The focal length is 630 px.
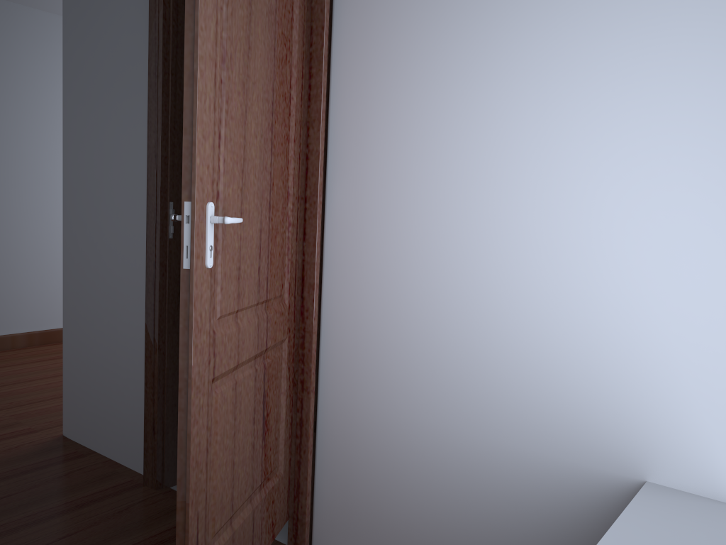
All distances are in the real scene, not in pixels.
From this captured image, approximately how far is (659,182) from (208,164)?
957 mm

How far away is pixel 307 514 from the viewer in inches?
77.3

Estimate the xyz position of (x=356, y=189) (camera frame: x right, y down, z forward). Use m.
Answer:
(-0.02, -0.24, 1.84)

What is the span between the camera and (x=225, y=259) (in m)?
1.42

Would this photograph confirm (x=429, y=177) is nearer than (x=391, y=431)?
Yes

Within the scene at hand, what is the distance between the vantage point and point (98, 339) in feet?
9.00

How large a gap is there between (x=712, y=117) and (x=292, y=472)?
1.51m

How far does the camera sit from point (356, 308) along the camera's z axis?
187 cm

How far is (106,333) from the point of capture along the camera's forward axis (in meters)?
2.70

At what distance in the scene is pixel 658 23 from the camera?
1.33m

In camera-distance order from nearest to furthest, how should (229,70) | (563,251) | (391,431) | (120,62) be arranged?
(229,70) < (563,251) < (391,431) < (120,62)

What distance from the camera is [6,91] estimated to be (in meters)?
4.44

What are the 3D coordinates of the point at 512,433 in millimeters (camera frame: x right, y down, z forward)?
(376, 406, 1583)

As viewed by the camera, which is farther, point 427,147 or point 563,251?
point 427,147

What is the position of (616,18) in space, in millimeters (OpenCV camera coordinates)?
(558, -558, 1385)

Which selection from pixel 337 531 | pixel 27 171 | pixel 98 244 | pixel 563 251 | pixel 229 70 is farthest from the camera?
pixel 27 171

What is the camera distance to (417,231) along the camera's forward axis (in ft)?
5.65

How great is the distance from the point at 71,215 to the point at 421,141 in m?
1.85

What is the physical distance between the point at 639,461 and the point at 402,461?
650 millimetres

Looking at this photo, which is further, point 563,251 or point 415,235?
point 415,235

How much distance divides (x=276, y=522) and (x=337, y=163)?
3.59 ft

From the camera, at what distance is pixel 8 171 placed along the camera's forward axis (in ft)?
14.7

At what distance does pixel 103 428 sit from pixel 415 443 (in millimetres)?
1631
